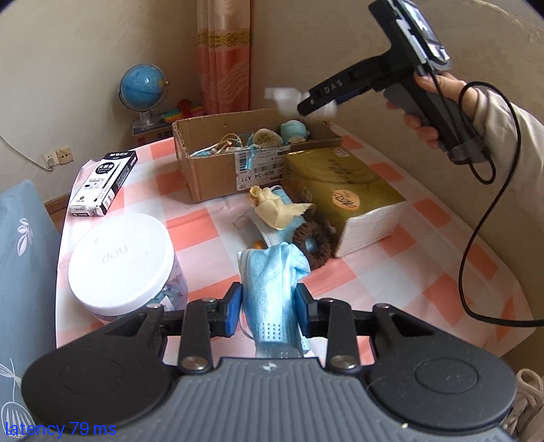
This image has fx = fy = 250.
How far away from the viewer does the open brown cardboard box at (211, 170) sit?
11.6in
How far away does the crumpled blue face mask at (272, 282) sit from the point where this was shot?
5.2in
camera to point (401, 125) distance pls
15.9in
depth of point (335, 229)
10.0in
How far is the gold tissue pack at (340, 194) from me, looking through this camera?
10.0in
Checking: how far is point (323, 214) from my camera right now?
10.4in
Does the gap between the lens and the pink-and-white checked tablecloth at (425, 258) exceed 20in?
no
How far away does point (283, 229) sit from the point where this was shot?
10.3in
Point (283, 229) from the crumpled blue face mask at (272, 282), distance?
5.2in
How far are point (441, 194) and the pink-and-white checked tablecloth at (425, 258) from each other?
7.0in
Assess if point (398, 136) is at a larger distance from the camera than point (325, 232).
yes
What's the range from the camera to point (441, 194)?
14.7in
